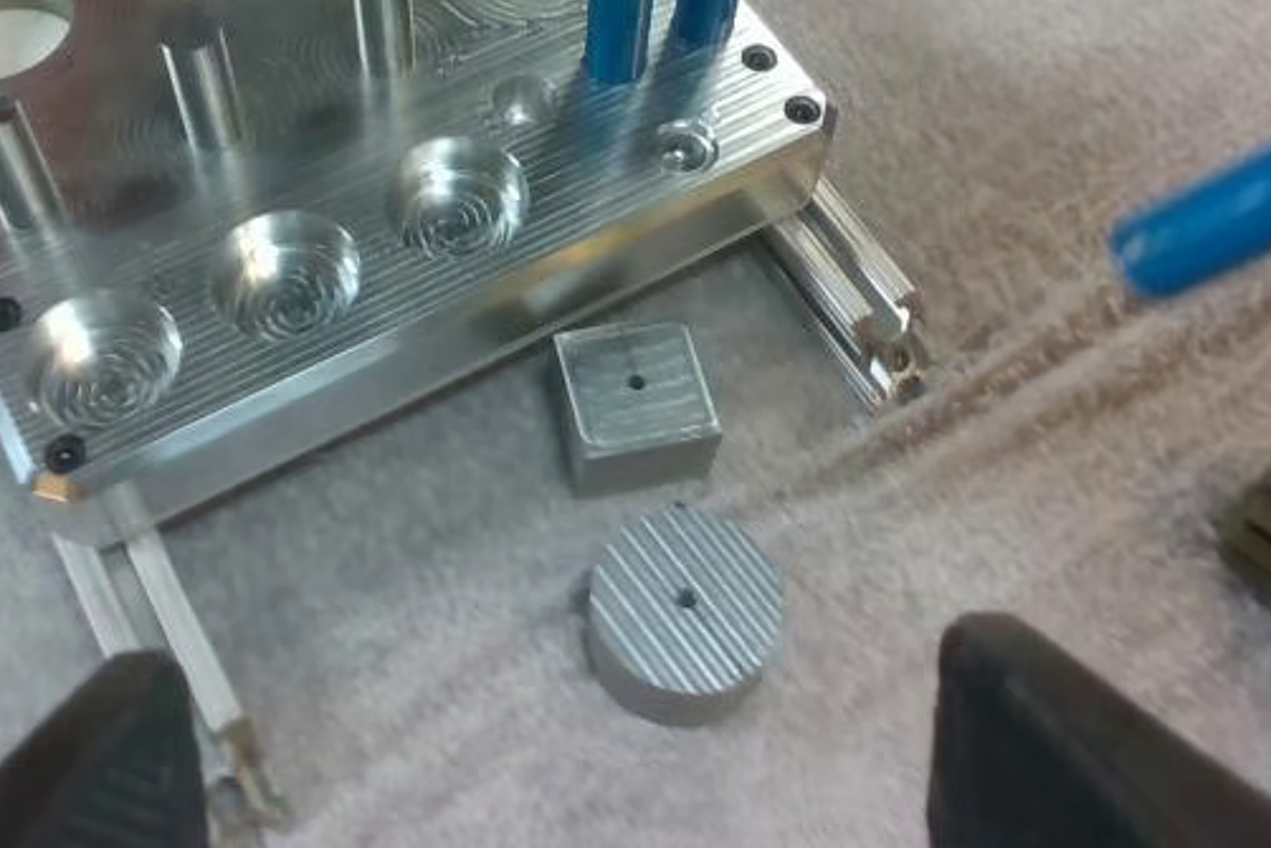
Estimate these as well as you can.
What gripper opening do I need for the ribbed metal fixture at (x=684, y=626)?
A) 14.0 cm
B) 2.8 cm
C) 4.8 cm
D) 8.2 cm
C
